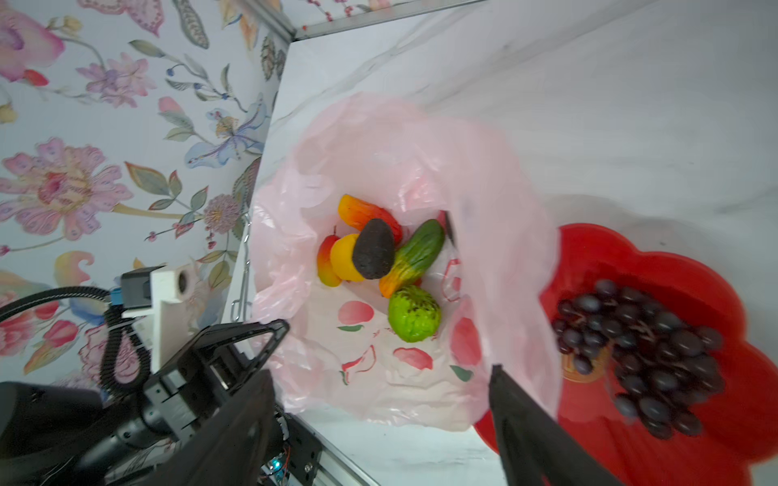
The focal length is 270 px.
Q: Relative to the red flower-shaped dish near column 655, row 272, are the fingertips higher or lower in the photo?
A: lower
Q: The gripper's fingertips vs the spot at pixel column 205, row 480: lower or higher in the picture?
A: higher
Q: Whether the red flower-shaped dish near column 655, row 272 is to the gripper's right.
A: yep
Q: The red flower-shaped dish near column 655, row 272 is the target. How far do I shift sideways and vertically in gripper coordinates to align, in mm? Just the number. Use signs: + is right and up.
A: (258, -58)
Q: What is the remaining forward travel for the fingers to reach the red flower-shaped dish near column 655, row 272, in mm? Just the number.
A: 155
